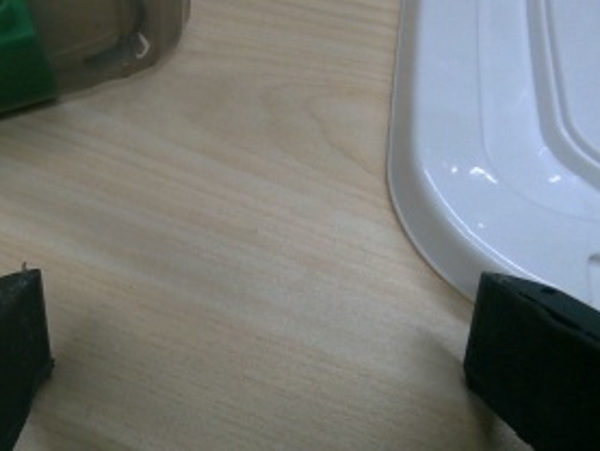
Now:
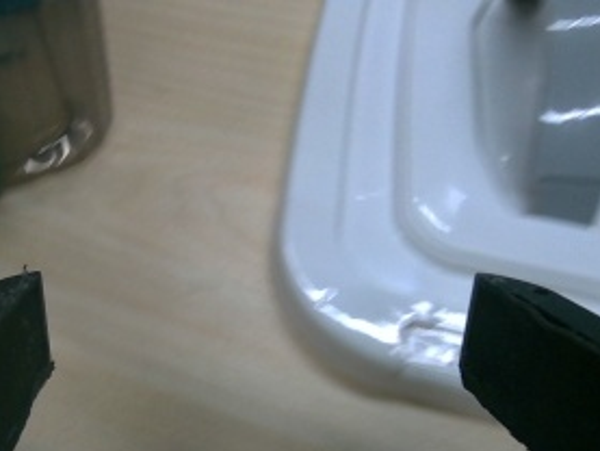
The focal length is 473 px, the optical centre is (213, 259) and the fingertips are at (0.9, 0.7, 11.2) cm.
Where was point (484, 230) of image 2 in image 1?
out of view
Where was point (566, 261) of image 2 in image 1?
out of view
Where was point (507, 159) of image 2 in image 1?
out of view
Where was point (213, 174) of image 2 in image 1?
[309, 85]
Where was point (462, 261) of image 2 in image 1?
out of view
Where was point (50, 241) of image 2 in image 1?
[118, 156]
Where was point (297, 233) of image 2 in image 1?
[432, 147]
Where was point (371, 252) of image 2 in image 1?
[521, 173]
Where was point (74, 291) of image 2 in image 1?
[151, 214]
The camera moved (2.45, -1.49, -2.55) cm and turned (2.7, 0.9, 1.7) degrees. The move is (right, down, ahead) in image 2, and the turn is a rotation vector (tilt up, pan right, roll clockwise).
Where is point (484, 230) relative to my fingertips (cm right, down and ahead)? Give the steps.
Match in image 1: out of view, so can't triangulate
Depth by eye ≈ 13.9 cm
Right of the camera = (x - centre x) × depth / focal length = (484 - 213) × 13.9 / 473 = 8.0 cm
Down from the camera = (y - centre y) × depth / focal length = (230 - 259) × 13.9 / 473 = -0.9 cm
Offset = (right, down, depth) - fingertips = (8.0, -0.9, 13.9) - (0.9, 0.7, 11.2) = (7.1, -1.6, 2.7) cm
Between the fingers? no
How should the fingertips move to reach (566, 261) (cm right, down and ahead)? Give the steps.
Match in image 1: out of view, so can't triangulate
Depth by eye ≈ 13.4 cm
Right of the camera = (x - centre x) × depth / focal length = (566 - 213) × 13.4 / 473 = 10.0 cm
Down from the camera = (y - centre y) × depth / focal length = (261 - 259) × 13.4 / 473 = 0.1 cm
Offset = (right, down, depth) - fingertips = (10.0, 0.1, 13.4) - (0.9, 0.7, 11.2) = (9.1, -0.6, 2.2) cm
Between the fingers? no
